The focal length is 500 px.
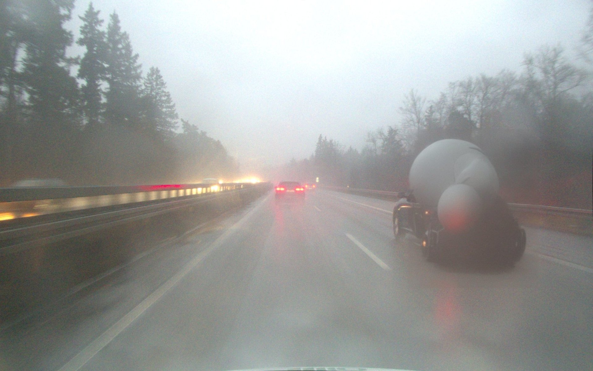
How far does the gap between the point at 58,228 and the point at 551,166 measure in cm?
849

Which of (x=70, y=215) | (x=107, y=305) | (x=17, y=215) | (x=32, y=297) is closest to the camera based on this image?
(x=32, y=297)

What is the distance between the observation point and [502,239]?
9223 mm

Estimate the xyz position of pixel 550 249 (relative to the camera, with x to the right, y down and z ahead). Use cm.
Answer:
(458, 118, 918)

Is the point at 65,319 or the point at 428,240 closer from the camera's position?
the point at 65,319

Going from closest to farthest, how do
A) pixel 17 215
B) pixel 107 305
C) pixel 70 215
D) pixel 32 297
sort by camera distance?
1. pixel 32 297
2. pixel 107 305
3. pixel 17 215
4. pixel 70 215

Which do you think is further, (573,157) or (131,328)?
(573,157)

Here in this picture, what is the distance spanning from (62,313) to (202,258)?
408cm

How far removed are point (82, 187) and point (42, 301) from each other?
4.13 m

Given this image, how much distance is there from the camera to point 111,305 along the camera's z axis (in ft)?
20.4

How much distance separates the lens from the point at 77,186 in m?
8.90

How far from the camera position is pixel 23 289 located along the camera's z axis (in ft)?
17.7

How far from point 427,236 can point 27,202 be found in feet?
22.1

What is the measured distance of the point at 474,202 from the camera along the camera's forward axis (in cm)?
930

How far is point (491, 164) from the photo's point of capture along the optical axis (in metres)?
9.21

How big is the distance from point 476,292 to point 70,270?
22.1 feet

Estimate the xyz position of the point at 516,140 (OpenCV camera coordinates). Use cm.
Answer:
(397, -73, 920)

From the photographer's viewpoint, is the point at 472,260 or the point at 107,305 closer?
the point at 107,305

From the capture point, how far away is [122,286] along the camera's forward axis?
7.32 m

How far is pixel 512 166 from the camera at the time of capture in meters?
9.22

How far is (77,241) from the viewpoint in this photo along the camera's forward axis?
10.5 metres

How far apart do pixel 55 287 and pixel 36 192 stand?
89.1 inches

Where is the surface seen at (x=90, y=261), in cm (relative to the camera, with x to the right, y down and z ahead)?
(-315, 112, 746)
